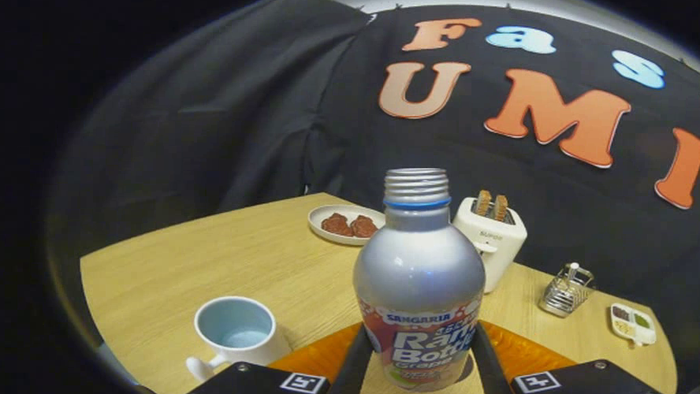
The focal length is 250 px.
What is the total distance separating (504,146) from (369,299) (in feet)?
2.42

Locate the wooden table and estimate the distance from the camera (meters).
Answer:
(219,259), 0.423 meters

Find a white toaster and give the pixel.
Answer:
(491, 239)

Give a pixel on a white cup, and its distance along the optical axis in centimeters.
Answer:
[236, 332], 22.3 centimeters

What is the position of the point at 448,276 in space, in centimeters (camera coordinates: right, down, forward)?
(3.9, 3.7, 9.1)

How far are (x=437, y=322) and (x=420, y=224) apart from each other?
0.05m

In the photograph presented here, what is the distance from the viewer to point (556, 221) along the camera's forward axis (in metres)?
0.56

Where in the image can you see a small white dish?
(633, 325)

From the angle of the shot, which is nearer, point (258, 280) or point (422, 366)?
point (422, 366)

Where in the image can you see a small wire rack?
[567, 291]

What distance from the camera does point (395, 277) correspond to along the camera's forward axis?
9.7 cm

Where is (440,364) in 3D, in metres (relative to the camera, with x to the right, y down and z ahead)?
(0.043, 0.103, 0.102)

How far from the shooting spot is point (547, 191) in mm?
572

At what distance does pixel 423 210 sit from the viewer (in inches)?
3.93

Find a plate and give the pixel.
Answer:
[322,232]

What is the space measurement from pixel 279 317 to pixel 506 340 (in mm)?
312

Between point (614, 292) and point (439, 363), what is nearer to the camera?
point (439, 363)

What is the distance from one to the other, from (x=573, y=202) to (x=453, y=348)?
720 millimetres

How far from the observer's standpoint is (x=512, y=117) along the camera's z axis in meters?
0.61

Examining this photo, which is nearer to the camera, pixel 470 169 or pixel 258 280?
pixel 258 280

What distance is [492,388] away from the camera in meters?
0.06

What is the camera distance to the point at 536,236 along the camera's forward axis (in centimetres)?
60.4

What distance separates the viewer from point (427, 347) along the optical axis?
97 mm
